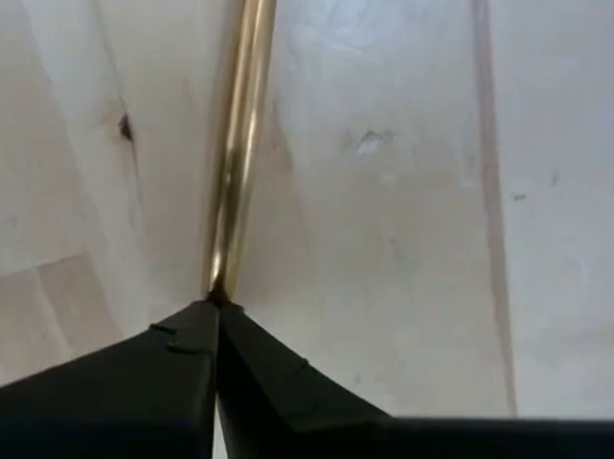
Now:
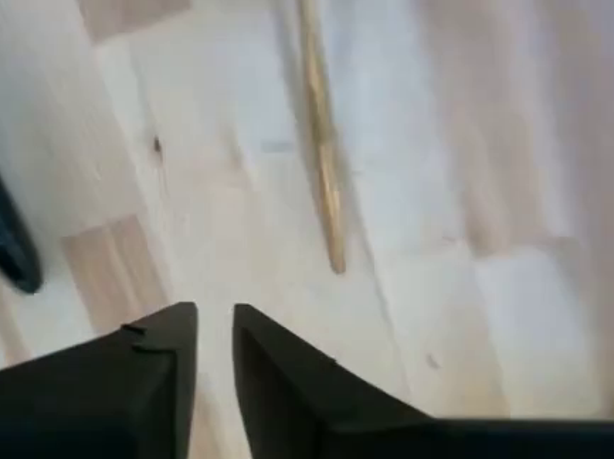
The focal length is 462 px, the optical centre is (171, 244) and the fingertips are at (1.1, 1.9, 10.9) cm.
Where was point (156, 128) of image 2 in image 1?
[126, 101]
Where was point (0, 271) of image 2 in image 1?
out of view
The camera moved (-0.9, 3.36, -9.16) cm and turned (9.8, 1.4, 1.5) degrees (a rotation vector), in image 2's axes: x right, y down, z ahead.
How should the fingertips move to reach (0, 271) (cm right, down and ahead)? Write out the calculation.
Same point in image 1: out of view, so can't triangulate
Estimated depth ~ 18.5 cm
Right of the camera = (x - centre x) * depth / focal length = (0 - 171) * 18.5 / 462 = -6.8 cm
Down from the camera = (y - centre y) * depth / focal length = (271 - 244) * 18.5 / 462 = 1.1 cm
Offset = (right, down, depth) - fingertips = (-6.8, 1.1, 18.5) - (1.1, 1.9, 10.9) = (-7.9, -0.8, 7.6) cm
Would the fingertips close on that exact spot? no
